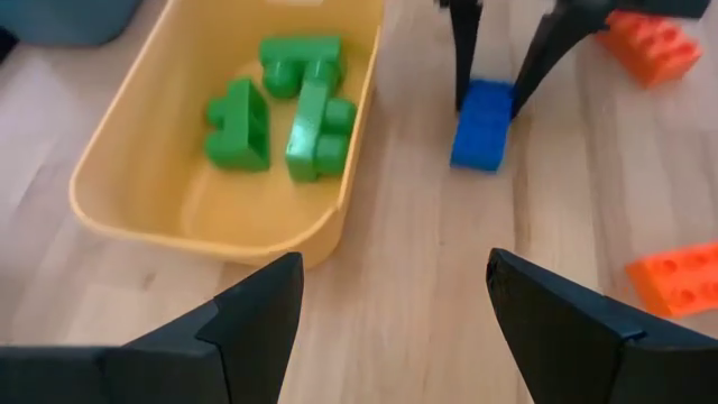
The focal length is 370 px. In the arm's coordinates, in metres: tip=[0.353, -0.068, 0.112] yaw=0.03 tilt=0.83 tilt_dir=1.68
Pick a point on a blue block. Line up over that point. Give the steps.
Blue block: at (485, 117)
Where the gripper would land: (396, 330)
Error right in the picture ≈ 0.067 m
Error up in the picture ≈ 0.134 m
Picture right, in the arm's axes = (cos(yaw), sin(yaw)) = (cos(0.03), sin(0.03)) = (1.000, 0.030)
Picture up, in the arm's axes = (-sin(yaw), cos(yaw)) = (-0.030, 1.000)
Move = error right × picture right + error up × picture up = 0.067 × (1.000, 0.030) + 0.134 × (-0.030, 1.000) = (0.063, 0.136) m
New position = tip + move = (0.353, -0.068) + (0.063, 0.136) = (0.416, 0.068) m
Distance to move = √(0.063² + 0.136²) = 0.150 m
Lined up before the move (within 0.02 m)? 0.150 ≥ 0.02, so no
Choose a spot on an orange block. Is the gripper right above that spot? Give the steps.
Orange block: at (674, 276)
Where the gripper would land: (396, 330)
Error right in the picture ≈ 0.154 m
Error up in the picture ≈ 0.021 m
Picture right, in the arm's axes = (cos(yaw), sin(yaw)) = (cos(0.03), sin(0.03)) = (1.000, 0.030)
Picture up, in the arm's axes = (-sin(yaw), cos(yaw)) = (-0.030, 1.000)
Move = error right × picture right + error up × picture up = 0.154 × (1.000, 0.030) + 0.021 × (-0.030, 1.000) = (0.153, 0.026) m
New position = tip + move = (0.353, -0.068) + (0.153, 0.026) = (0.506, -0.042) m
Distance to move = √(0.153² + 0.026²) = 0.155 m
Lined up (within 0.02 m)? 0.155 ≥ 0.02, so no
